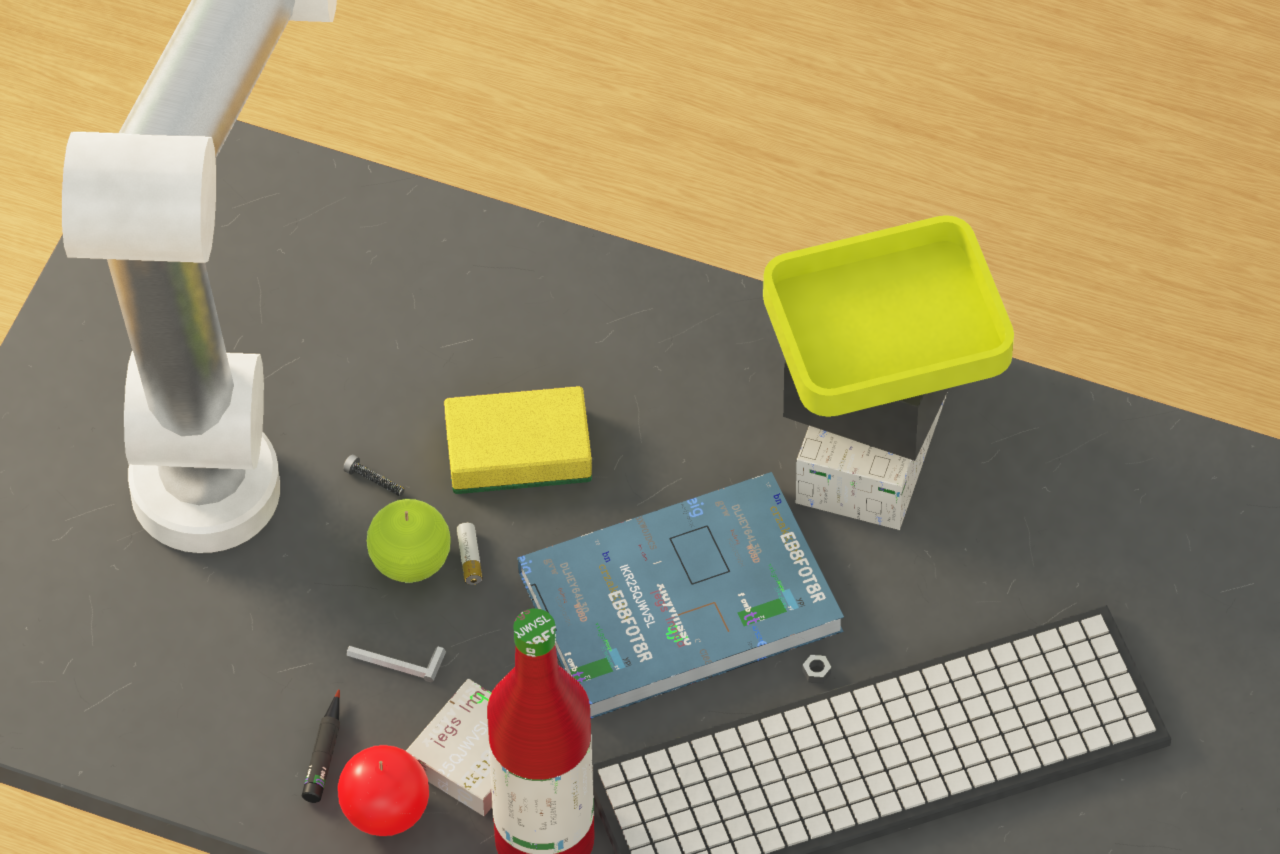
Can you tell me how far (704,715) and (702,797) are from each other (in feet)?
0.28

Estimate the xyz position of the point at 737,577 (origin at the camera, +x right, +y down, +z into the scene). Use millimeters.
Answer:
(76, 118, 4190)

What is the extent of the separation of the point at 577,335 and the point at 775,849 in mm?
514

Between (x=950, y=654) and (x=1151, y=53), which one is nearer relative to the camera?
(x=950, y=654)

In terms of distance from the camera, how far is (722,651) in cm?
415.2

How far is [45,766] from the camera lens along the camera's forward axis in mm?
4124

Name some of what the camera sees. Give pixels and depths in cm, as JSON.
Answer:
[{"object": "marker", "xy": [322, 753], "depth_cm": 411.1}, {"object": "sponge", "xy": [518, 440], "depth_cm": 425.2}]

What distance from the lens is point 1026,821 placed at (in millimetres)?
4088

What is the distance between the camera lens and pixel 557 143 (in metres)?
5.41

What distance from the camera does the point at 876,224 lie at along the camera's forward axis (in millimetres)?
5348

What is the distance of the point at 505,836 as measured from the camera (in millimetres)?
4032

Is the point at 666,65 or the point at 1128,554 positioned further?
the point at 666,65

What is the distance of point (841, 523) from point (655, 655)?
7.95 inches

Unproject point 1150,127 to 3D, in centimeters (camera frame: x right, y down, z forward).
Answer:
(51.6, -30.3, 541.3)

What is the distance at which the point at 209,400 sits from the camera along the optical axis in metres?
4.08

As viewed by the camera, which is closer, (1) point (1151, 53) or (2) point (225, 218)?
(2) point (225, 218)

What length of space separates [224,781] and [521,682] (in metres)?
0.34

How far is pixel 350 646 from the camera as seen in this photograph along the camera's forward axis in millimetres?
4174
